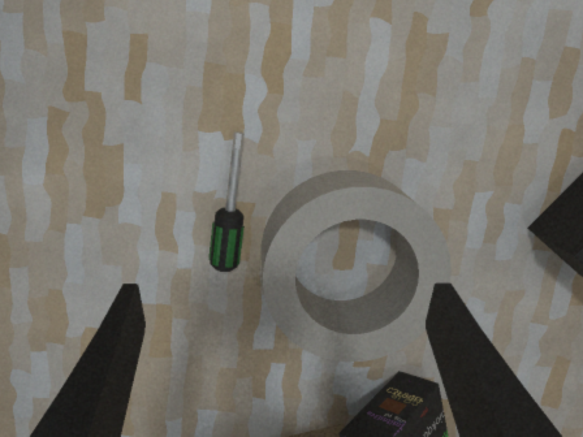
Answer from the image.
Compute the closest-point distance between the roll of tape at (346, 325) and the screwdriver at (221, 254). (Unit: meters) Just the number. 0.013
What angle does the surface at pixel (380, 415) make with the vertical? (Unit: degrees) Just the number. 0
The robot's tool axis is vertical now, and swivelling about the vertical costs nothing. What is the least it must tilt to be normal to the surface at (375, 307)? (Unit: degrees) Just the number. 90
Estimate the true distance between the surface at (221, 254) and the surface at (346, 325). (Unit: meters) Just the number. 0.094
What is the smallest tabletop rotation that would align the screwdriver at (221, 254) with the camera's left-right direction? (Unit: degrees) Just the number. 82
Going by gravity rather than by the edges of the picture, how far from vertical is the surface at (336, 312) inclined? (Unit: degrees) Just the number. 0
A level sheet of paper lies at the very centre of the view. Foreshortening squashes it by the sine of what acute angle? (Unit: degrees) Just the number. 72
